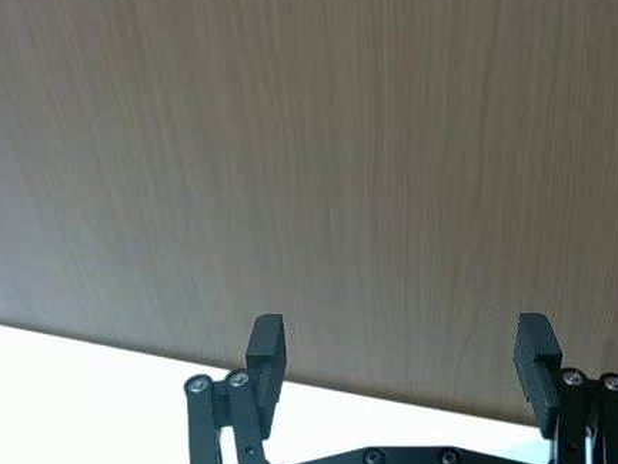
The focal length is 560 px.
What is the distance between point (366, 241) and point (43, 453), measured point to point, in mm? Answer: 276 millimetres
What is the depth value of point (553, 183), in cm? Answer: 28.9 centimetres
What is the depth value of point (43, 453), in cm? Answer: 42.0 centimetres
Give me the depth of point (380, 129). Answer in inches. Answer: 12.1 inches
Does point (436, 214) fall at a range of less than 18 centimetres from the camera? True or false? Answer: false
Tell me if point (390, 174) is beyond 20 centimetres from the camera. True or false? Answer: true
